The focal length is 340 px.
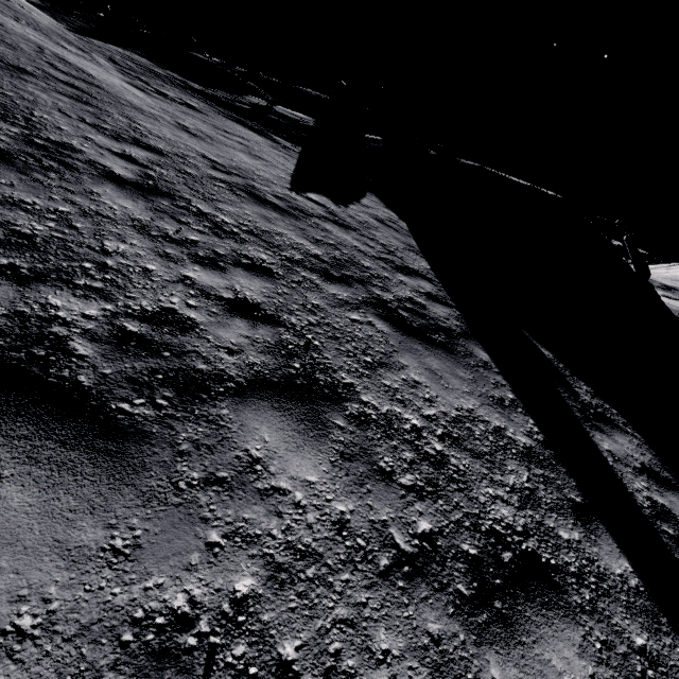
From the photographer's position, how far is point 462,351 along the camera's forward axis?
5.16 metres

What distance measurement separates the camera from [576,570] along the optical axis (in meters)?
2.74

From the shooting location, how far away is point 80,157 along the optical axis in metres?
4.89

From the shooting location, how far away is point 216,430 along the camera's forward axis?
2.35m

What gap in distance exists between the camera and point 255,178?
7945 millimetres

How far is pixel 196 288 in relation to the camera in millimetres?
3574

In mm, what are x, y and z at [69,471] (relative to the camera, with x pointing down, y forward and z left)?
(696, 1790, 1424)

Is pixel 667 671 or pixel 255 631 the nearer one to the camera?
pixel 255 631

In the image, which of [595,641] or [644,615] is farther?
[644,615]

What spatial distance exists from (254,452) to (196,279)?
2199 mm

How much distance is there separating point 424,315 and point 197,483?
4.48 metres

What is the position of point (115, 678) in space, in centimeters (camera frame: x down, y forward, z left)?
(131, 132, 87)

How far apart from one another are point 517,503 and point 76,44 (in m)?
18.1

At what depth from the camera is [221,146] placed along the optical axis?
9.12m

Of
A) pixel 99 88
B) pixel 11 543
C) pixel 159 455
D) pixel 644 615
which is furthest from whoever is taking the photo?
pixel 99 88

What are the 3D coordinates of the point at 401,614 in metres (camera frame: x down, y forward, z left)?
(1.56, 1.93, -0.35)

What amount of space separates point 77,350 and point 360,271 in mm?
4464

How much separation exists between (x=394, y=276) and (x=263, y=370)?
428cm

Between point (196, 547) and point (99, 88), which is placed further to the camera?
point (99, 88)

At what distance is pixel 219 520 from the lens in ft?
6.27

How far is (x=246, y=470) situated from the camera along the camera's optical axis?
221cm

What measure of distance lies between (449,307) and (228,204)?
445 cm

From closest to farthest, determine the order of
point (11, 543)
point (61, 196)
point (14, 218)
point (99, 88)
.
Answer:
point (11, 543), point (14, 218), point (61, 196), point (99, 88)
